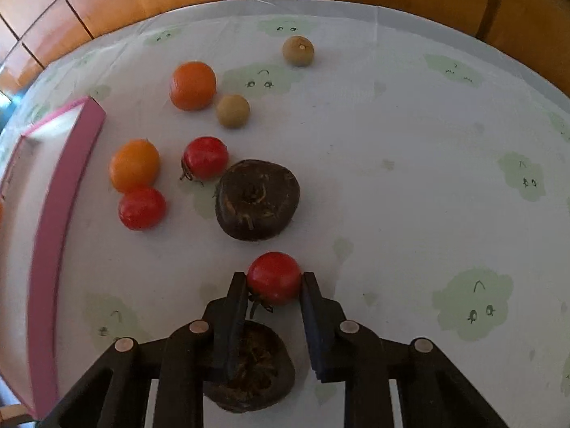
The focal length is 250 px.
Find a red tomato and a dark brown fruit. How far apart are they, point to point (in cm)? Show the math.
Red tomato: pixel (275, 277), depth: about 10.6 cm
Dark brown fruit: pixel (252, 372), depth: about 8.9 cm
Offset across the image: about 4.0 cm
Depth offset = 10.6 - 8.9 = 1.7 cm
Total distance = sqrt(offset across the image^2 + depth offset^2) = sqrt(4.0^2 + 1.7^2) = 4.3 cm
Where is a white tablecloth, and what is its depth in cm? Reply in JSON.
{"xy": [421, 133], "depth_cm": 14.2}
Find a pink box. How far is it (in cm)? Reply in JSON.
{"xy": [72, 190], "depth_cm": 16.1}
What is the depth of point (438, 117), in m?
0.144
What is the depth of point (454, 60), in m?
0.163
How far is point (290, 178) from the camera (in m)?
0.125
